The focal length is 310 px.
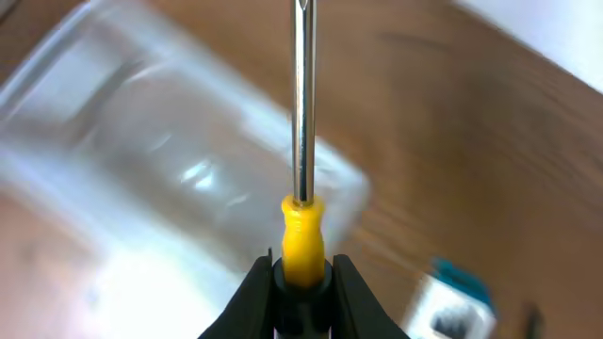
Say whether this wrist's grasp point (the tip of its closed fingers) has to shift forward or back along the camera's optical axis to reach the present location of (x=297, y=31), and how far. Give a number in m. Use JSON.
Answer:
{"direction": "back", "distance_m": 0.031}

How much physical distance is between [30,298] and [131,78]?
28.2cm

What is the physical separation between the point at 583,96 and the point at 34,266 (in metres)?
0.725

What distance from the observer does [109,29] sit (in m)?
0.384

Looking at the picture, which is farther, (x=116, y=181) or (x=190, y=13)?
(x=190, y=13)

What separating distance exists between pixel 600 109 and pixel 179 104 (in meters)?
0.554

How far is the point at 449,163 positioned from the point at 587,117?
0.203 meters

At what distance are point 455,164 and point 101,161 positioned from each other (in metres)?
0.441

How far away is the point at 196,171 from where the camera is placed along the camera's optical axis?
0.372 metres

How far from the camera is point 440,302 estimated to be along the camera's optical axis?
0.372m

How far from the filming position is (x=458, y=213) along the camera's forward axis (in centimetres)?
38.5

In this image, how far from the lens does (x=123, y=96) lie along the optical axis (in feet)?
1.237

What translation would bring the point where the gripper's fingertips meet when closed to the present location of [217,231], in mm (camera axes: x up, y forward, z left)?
(-41, 272, 98)

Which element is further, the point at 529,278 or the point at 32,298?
the point at 529,278

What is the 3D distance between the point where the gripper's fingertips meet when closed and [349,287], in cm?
2.9

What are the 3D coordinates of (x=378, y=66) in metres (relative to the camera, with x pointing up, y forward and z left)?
(0.133, 0.397, -0.104)

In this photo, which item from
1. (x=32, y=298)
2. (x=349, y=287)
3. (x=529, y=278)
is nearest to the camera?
(x=349, y=287)

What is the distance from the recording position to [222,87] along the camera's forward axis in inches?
15.12

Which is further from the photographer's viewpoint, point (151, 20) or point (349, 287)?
point (151, 20)

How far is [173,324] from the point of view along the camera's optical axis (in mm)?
355

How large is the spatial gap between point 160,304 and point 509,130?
488 millimetres

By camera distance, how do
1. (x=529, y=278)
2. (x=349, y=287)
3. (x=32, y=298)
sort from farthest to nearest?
(x=529, y=278)
(x=32, y=298)
(x=349, y=287)

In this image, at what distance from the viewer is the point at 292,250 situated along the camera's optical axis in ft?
0.256

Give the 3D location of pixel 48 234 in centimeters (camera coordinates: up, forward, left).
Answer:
(-7.9, 35.7, 29.5)

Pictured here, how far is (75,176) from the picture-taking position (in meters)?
0.365

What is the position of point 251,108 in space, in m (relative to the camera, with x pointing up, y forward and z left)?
(0.075, 0.383, 0.060)

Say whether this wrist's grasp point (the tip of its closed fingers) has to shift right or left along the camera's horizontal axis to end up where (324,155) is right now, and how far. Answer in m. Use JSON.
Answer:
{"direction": "right", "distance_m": 0.033}
